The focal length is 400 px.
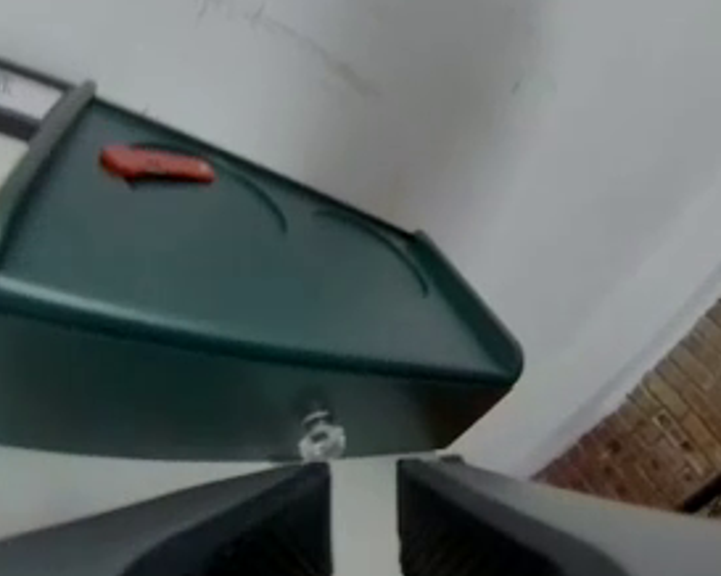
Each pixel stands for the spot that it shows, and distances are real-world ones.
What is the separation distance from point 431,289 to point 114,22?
0.341m

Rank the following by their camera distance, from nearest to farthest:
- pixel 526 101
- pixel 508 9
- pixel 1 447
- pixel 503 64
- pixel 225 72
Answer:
pixel 1 447, pixel 225 72, pixel 508 9, pixel 503 64, pixel 526 101

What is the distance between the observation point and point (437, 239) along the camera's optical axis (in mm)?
586

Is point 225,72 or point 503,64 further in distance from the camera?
point 503,64

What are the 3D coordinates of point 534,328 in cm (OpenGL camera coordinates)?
(41.5, -9.9, -90.7)

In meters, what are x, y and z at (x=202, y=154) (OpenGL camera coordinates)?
(-0.084, 0.071, -0.196)

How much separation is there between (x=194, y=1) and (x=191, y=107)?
9.7cm

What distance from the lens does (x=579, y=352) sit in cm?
105.4

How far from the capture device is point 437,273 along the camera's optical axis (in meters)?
0.273

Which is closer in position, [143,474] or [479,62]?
[143,474]

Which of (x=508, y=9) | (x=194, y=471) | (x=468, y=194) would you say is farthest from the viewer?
(x=468, y=194)

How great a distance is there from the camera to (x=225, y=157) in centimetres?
20.8

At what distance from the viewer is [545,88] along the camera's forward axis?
478mm

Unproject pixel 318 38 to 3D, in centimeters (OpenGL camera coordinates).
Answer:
(-4.0, 24.1, -34.4)

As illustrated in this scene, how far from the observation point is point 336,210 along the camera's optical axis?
25.8cm

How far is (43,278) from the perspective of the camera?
0.086m

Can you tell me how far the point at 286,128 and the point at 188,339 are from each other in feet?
1.111

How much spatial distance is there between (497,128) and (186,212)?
46.2cm

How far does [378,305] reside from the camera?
19.5cm

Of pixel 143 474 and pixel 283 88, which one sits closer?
pixel 143 474

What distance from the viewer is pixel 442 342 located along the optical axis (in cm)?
20.5

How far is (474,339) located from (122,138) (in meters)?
0.215

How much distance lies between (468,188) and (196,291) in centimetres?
49.2
